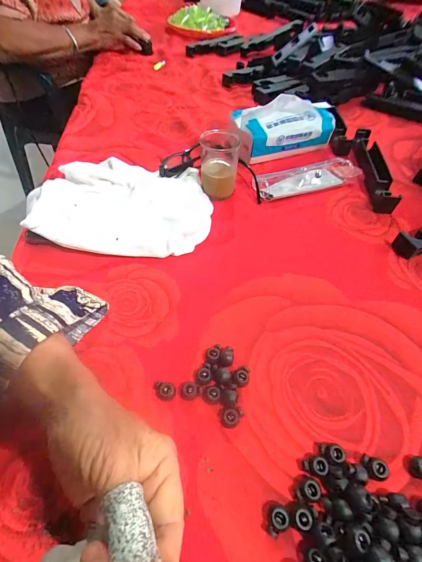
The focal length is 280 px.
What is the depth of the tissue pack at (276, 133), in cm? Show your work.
Edge pixels: (240, 138), (332, 114)
Real size ≈ 16.0 cm
Size in the image = √((332 − 240)² + (138 − 114)²) = 95 px
Depth = focal length × real size ÷ size in the image = 280 × 16.0 ÷ 95 = 47.2 cm
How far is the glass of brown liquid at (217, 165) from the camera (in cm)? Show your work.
Edge pixels: (220, 129), (220, 200)
Real size ≈ 10.0 cm
Size in the image = 200 − 129 = 71 px
Depth = focal length × real size ÷ size in the image = 280 × 10.0 ÷ 71 = 39.4 cm
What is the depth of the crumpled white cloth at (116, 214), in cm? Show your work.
Edge pixels: (26, 198), (211, 226)
Real size ≈ 25.4 cm
Size in the image = √((211 − 26)² + (226 − 198)²) = 187 px
Depth = focal length × real size ÷ size in the image = 280 × 25.4 ÷ 187 = 38.0 cm
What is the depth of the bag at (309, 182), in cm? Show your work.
Edge pixels: (259, 191), (358, 168)
Real size ≈ 15.8 cm
Size in the image = √((358 − 259)² + (191 − 168)²) = 102 px
Depth = focal length × real size ÷ size in the image = 280 × 15.8 ÷ 102 = 43.4 cm
